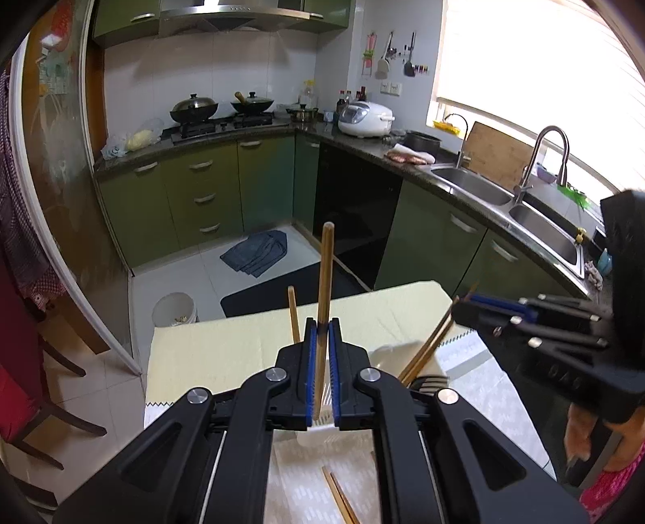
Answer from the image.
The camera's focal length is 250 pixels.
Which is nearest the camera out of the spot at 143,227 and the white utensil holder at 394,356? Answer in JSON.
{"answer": "white utensil holder at 394,356"}
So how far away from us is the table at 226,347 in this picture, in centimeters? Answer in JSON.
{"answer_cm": 36.9}
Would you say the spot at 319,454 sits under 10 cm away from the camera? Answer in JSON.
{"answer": false}
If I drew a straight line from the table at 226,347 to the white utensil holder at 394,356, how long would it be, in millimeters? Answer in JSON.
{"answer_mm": 273}
